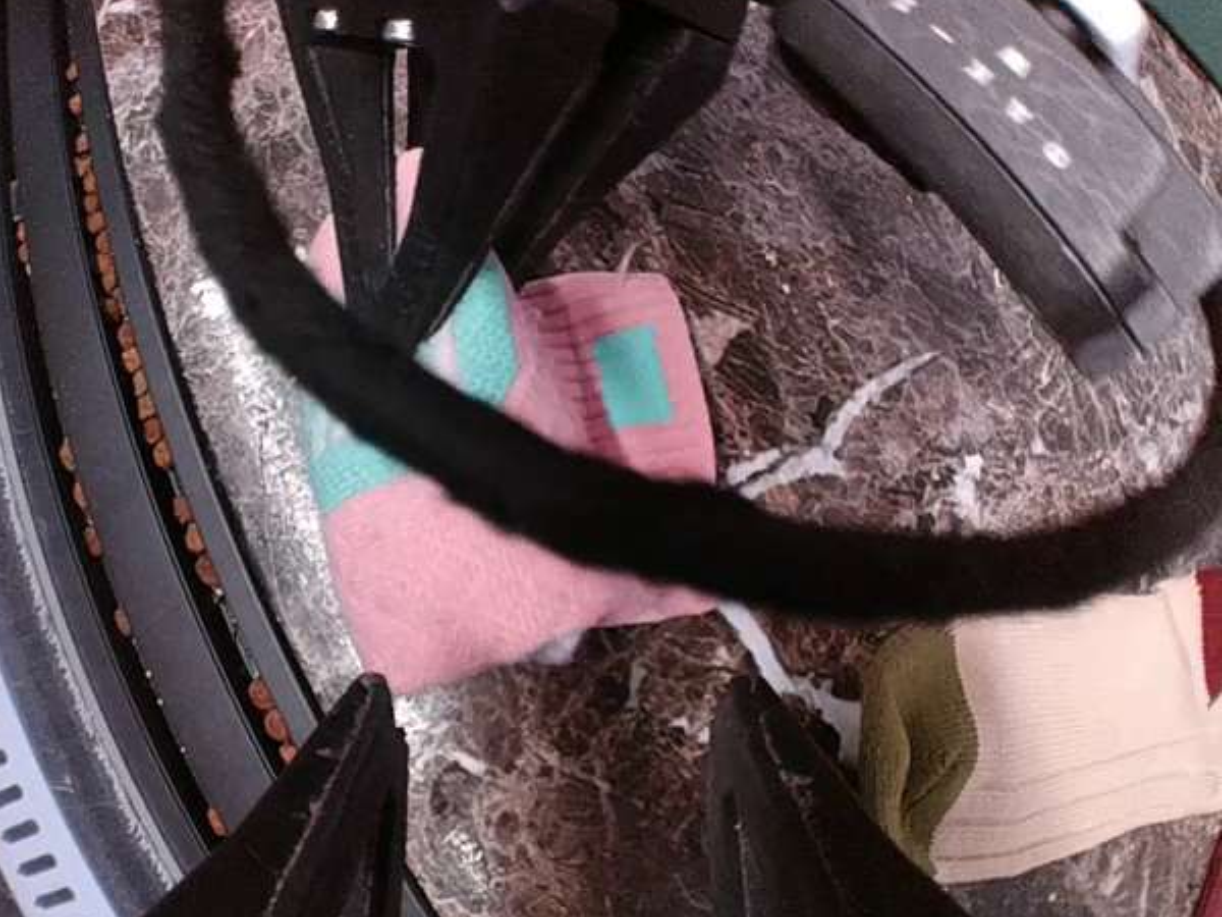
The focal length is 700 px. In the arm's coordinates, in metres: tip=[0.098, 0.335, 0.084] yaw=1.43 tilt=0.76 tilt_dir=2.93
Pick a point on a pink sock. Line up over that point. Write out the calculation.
Pink sock: at (451, 598)
Going straight down, the gripper lands at: (537, 650)
Gap right in the picture ≈ -0.016 m
Gap up in the picture ≈ 0.014 m
Picture right, in the arm's axes = (cos(yaw), sin(yaw)) = (cos(1.43), sin(1.43)) = (0.140, 0.990)
Picture up, in the arm's axes = (-sin(yaw), cos(yaw)) = (-0.990, 0.140)
Move = gap right × picture right + gap up × picture up = -0.016 × (0.140, 0.990) + 0.014 × (-0.990, 0.140) = (-0.016, -0.014) m
Goal = tip + move = (0.098, 0.335) + (-0.016, -0.014) = (0.082, 0.321) m
Distance to move = √((-0.016)² + (-0.014)²) = 0.021 m
Lined up before the move (within 0.02 m)? 0.021 ≥ 0.02, so no
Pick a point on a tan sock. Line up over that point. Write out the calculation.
Tan sock: at (1025, 740)
Going straight down, the gripper lands at: (537, 650)
Gap right in the picture ≈ 0.128 m
Gap up in the picture ≈ -0.031 m
Picture right, in the arm's axes = (cos(yaw), sin(yaw)) = (cos(1.43), sin(1.43)) = (0.140, 0.990)
Picture up, in the arm's axes = (-sin(yaw), cos(yaw)) = (-0.990, 0.140)
Move = gap right × picture right + gap up × picture up = 0.128 × (0.140, 0.990) + (-0.031) × (-0.990, 0.140) = (0.049, 0.122) m
Goal = tip + move = (0.098, 0.335) + (0.049, 0.122) = (0.147, 0.457) m
Distance to move = √(0.049² + 0.122²) = 0.131 m
Lined up before the move (within 0.02 m)? 0.131 ≥ 0.02, so no
